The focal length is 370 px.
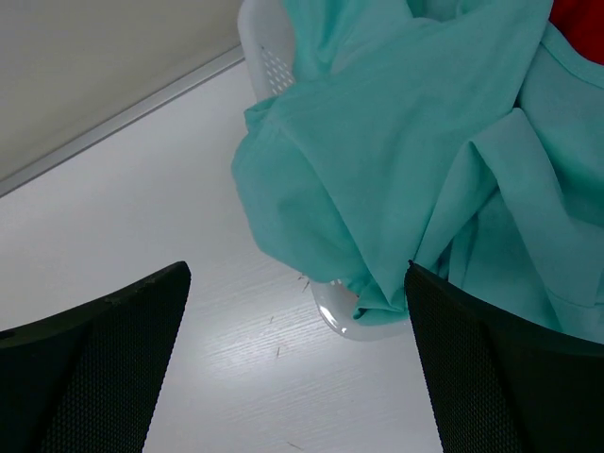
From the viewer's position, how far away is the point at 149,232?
482 mm

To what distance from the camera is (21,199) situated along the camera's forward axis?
1.837ft

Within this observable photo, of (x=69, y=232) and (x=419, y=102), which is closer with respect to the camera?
(x=419, y=102)

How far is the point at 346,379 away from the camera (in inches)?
15.05

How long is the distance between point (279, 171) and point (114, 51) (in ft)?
1.052

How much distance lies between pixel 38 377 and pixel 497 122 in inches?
9.90

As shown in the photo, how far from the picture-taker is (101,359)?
3.47 inches

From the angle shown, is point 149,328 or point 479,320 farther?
point 149,328

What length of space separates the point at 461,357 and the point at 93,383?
0.090 metres

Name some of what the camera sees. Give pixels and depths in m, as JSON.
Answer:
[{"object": "white plastic lattice basket", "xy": [269, 58], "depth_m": 0.370}]

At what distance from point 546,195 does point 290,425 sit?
33.1 cm

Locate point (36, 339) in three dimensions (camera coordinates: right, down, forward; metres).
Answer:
(-0.055, 0.023, 0.073)

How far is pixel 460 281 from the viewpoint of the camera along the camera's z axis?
10.05 inches

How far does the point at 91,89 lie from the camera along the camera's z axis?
19.14 inches

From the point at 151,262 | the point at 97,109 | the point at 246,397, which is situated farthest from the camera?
the point at 97,109

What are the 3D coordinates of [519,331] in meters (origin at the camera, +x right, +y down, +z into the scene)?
(0.046, 0.024, 0.081)

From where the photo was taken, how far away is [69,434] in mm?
78

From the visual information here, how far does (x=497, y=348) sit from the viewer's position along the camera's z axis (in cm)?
7.6
